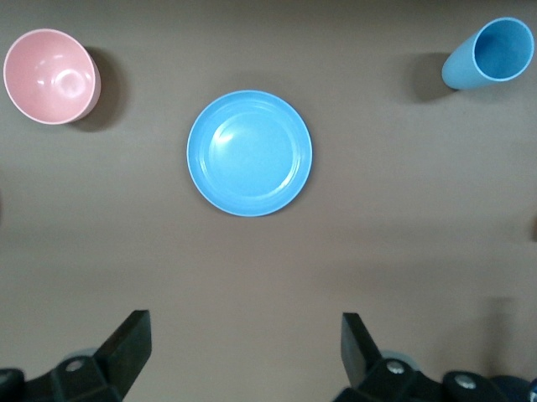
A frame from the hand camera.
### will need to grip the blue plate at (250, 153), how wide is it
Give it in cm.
20.2 centimeters

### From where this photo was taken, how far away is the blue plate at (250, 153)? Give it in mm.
532 millimeters

